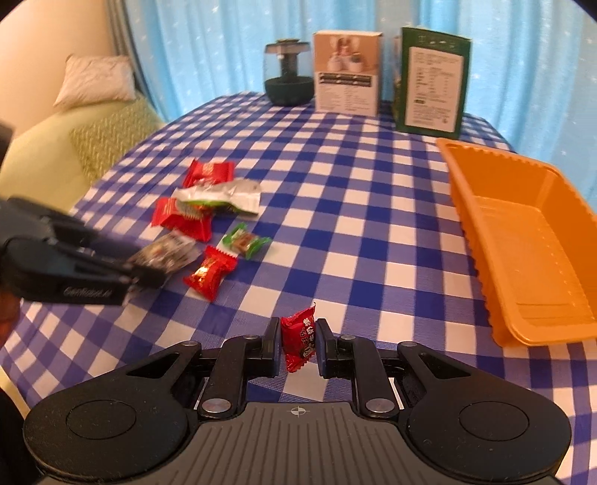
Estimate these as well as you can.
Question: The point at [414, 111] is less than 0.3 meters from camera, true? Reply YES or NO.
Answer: NO

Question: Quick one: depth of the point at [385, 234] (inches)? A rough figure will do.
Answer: approx. 11 inches

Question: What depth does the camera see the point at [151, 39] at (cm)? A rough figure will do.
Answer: approx. 90 centimeters

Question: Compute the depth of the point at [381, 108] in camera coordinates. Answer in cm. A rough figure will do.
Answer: approx. 54 centimeters

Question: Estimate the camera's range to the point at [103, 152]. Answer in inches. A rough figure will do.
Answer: approx. 37 inches

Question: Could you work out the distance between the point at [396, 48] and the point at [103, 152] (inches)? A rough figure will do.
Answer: approx. 46 inches

